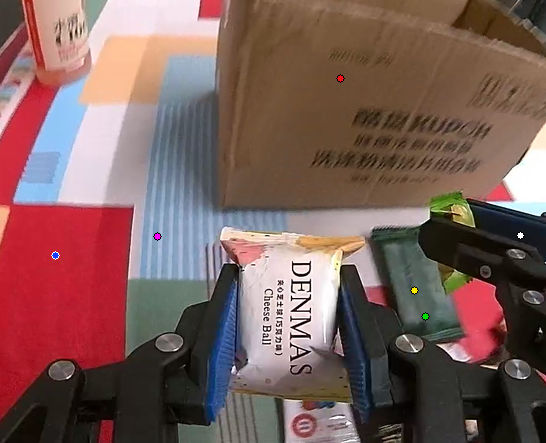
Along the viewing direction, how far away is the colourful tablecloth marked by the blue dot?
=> 8.2 inches
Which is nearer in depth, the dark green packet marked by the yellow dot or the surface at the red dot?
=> the surface at the red dot
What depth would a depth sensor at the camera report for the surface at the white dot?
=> 5.3 inches
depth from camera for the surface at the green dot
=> 8.6 inches
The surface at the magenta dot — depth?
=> 9.1 inches
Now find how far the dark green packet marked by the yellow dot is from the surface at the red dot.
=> 5.7 inches
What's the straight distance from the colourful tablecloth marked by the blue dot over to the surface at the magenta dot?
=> 2.9 inches
